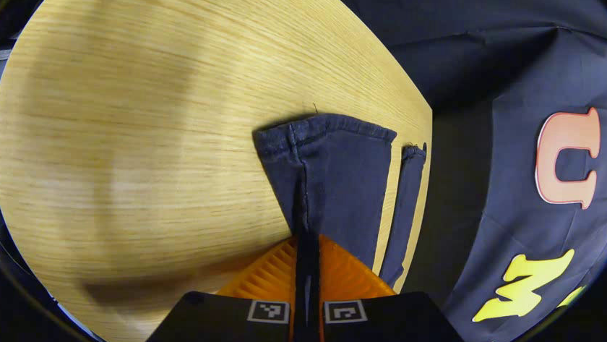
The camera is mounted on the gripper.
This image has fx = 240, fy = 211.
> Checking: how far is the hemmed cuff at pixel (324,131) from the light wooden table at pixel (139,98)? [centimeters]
11.3 centimeters
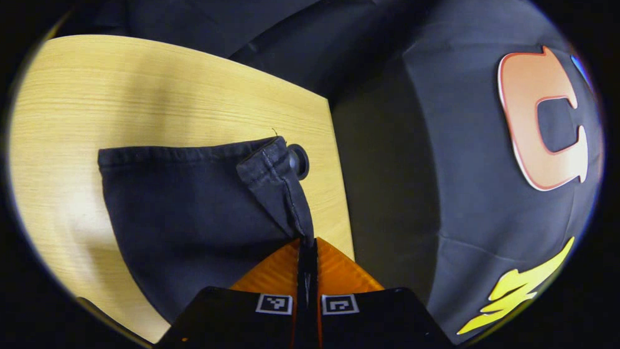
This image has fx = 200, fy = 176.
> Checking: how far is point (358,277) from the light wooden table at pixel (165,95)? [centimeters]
21.8 centimeters
